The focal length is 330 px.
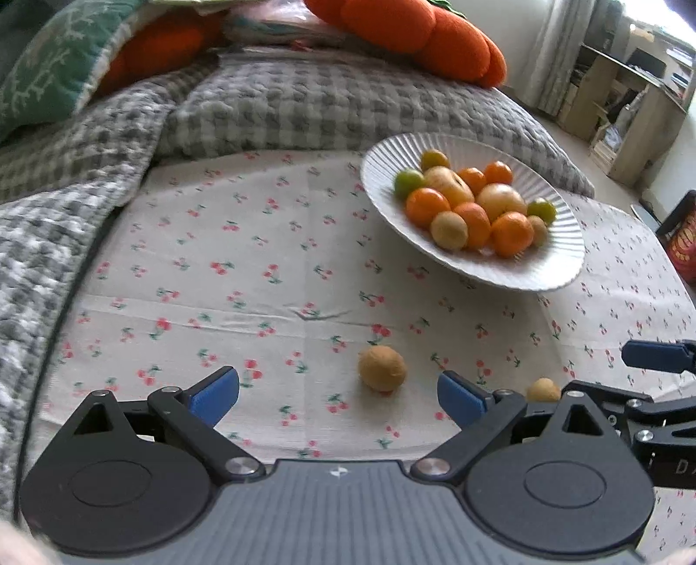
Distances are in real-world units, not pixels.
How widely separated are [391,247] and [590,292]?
0.731ft

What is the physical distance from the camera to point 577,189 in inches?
14.50

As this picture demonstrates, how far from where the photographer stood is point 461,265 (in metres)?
0.205

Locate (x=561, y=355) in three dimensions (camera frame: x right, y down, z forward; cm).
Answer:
(17.7, 4.7, 21.0)

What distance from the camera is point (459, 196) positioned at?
245mm

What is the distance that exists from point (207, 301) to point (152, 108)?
0.257 metres

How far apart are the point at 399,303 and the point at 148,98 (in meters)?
0.377

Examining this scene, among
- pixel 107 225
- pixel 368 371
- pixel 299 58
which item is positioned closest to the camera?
pixel 368 371

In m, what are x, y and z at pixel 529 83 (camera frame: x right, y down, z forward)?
(1.319, -1.470, 1.575)

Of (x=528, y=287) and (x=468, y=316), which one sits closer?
(x=528, y=287)

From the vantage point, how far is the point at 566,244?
0.235 meters

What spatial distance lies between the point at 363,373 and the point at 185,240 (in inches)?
7.28

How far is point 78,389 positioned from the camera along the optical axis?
0.549 ft

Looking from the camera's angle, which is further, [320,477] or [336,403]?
[336,403]

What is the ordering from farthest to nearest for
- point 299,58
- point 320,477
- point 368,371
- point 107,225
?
point 299,58 → point 107,225 → point 368,371 → point 320,477

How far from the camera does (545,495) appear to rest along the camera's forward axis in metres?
0.044

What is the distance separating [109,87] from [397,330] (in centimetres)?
52.7

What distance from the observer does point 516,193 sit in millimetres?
251

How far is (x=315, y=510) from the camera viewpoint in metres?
0.047

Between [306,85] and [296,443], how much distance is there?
1.181 feet

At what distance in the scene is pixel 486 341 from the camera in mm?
218

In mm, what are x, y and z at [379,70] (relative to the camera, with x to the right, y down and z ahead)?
(59, -324, 379)

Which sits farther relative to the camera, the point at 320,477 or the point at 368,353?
the point at 368,353
